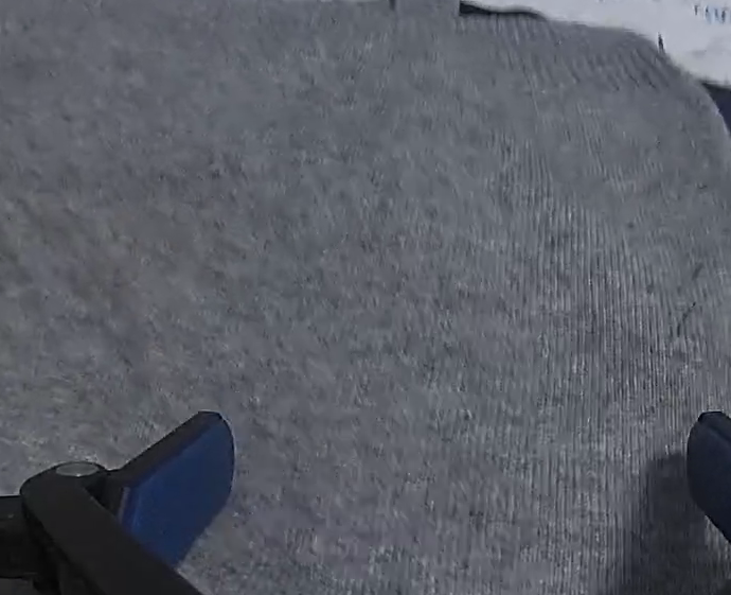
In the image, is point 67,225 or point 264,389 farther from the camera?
point 67,225

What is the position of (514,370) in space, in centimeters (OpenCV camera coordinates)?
(3.5, 1.7, 18.5)

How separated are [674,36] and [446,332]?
0.715 ft

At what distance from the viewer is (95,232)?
22.0 centimetres

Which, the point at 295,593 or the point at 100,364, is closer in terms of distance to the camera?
the point at 295,593

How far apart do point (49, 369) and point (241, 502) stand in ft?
0.200

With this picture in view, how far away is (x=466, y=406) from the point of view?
0.178m

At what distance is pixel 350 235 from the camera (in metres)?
0.218

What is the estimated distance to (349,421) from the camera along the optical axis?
175 millimetres

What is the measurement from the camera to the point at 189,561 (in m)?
0.149

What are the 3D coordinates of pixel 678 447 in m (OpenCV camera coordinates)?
(0.069, 0.034, 0.166)

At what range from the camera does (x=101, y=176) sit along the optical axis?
238 mm

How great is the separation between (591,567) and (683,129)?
0.151 metres

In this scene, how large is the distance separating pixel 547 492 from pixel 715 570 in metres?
0.039

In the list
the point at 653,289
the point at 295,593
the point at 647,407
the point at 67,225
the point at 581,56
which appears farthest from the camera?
the point at 581,56

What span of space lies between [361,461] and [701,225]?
0.117 metres

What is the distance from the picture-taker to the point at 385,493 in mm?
162

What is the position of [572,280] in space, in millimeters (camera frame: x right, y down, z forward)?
(54, -4, 201)

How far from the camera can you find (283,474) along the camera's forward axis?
0.543 ft

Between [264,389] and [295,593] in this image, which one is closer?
[295,593]

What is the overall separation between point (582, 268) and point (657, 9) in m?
0.214

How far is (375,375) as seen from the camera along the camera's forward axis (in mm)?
185

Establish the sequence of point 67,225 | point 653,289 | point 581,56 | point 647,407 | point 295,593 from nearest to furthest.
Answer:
point 295,593 → point 647,407 → point 653,289 → point 67,225 → point 581,56
